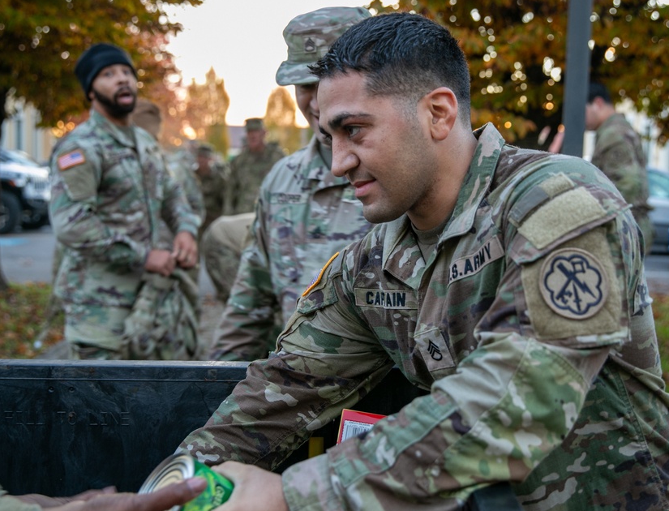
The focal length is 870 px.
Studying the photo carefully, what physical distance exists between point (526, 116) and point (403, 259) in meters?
5.55

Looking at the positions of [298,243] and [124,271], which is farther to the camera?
[124,271]

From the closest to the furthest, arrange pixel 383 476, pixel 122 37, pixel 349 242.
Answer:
pixel 383 476 → pixel 349 242 → pixel 122 37

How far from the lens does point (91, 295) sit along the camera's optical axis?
4.54 m

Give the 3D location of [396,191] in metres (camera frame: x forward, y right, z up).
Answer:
(1.88, 0.13, 0.14)

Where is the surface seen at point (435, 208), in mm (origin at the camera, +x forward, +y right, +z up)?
(1927, 225, 103)

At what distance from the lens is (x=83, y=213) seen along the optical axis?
171 inches

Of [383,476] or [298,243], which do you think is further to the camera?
[298,243]

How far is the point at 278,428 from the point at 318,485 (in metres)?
0.59

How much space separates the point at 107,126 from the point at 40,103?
5.30m

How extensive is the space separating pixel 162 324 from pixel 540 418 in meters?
3.46

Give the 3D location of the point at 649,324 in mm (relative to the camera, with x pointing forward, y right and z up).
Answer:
(1807, 652, -144)

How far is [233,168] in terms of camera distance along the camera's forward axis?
10523 millimetres

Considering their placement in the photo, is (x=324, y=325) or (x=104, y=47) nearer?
(x=324, y=325)

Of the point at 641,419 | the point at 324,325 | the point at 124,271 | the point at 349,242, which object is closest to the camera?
the point at 641,419

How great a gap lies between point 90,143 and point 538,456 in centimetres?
355

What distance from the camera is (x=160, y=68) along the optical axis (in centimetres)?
1018

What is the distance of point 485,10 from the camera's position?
6748 millimetres

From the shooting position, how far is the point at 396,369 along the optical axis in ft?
7.48

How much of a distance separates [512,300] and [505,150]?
508mm

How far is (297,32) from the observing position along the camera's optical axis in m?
3.10

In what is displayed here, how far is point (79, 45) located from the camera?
856 cm

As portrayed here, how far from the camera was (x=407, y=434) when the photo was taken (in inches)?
59.0
